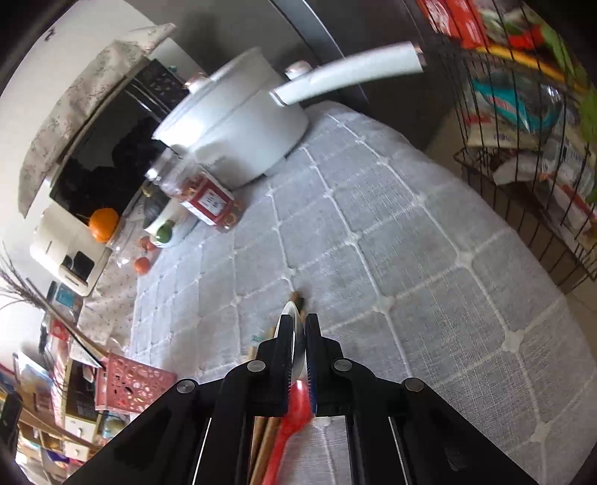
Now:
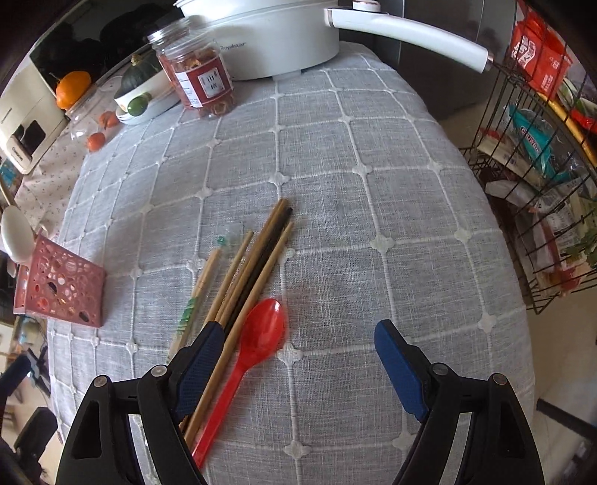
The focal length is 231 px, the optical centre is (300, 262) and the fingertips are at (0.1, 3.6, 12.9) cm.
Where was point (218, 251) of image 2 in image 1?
[253, 347]
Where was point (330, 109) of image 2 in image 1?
[315, 187]
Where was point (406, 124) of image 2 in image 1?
[382, 169]
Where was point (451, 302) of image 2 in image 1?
[466, 335]
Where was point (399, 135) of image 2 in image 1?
[378, 184]
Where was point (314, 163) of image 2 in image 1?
[313, 248]
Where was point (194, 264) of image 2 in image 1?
[240, 361]
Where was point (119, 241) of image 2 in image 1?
[180, 350]
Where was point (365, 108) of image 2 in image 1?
[343, 171]
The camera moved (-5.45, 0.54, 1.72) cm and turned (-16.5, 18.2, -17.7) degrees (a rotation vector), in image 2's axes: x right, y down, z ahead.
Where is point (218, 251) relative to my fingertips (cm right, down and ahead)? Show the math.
In image 1: (253, 347)
Lens distortion: small
With the camera's turn undone = (253, 347) rotated by (16.5, -18.2, 17.7) degrees = (158, 253)
Shift in x = 158 - 218 = -60 px
Pixels from centre = 158 - 300 = -142 px
Depth = (focal length × move right - pixels from centre × move ahead) / shift = (231 × (-5.45) - (-142) × 1.72) / (-60) = (-1258.95 - (-244.24)) / (-60) = -1014.71 / (-60) = 16.9 cm
Right of the camera ≈ -6.4 cm
Down from the camera ≈ -0.9 cm
From the fingertips = (right, down, depth) - fingertips = (-6.4, -0.9, 16.9) - (0.1, 3.6, 12.9) = (-6.5, -4.5, 4.0) cm
If I closed now, would that point be between the fingertips? no
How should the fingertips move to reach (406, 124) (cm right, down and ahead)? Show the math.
In image 1: (382, 169)
Lens distortion: too large to triangulate
Estimated depth ≈ 18.9 cm
Right of the camera ≈ 11.0 cm
Down from the camera ≈ -14.4 cm
From the fingertips = (right, down, depth) - fingertips = (11.0, -14.4, 18.9) - (0.1, 3.6, 12.9) = (10.9, -18.0, 6.0) cm
If I closed now, would that point be between the fingertips? no
